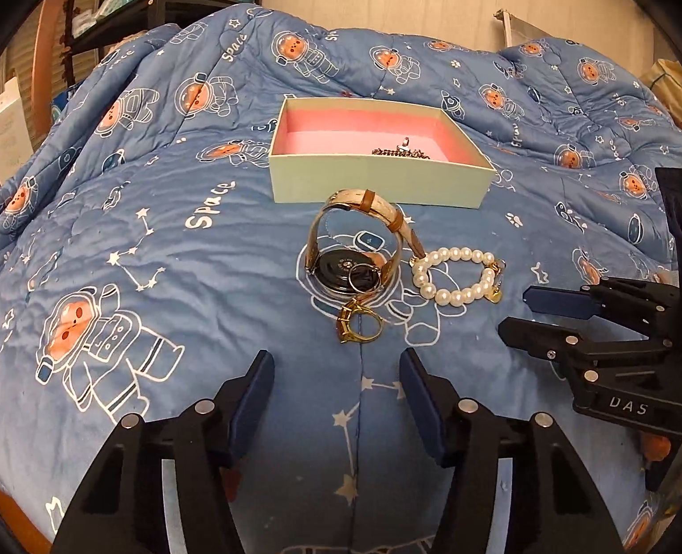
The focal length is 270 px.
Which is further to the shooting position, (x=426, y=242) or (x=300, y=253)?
(x=426, y=242)

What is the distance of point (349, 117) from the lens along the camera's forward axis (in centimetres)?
29.8

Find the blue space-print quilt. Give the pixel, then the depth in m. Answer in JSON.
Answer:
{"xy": [161, 260], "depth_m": 0.160}

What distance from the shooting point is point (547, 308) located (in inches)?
5.73

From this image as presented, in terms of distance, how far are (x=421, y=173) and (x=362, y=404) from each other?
0.598 ft

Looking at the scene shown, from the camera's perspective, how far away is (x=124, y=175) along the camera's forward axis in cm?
25.3

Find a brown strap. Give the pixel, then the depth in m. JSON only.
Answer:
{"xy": [381, 208], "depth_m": 0.133}

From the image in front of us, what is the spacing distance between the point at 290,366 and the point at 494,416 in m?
0.09

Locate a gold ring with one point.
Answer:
[359,325]

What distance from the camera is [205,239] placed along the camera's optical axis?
17.6 centimetres

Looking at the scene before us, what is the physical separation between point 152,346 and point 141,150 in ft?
1.16

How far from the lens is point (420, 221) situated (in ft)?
0.71

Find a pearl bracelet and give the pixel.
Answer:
(456, 273)

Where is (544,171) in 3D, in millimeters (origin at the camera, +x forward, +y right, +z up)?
(298, 301, 158)

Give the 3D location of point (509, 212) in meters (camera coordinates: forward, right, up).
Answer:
(0.241, 0.176, 0.069)

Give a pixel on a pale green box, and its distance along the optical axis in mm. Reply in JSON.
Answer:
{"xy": [378, 180], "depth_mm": 213}

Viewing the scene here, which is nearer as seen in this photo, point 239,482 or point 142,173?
point 239,482

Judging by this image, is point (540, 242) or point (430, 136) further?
point (430, 136)

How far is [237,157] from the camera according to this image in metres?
0.28

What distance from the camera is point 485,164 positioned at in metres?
0.22

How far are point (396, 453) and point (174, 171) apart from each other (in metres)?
0.33

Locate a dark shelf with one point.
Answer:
(131, 16)

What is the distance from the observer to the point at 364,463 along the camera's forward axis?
9.1cm
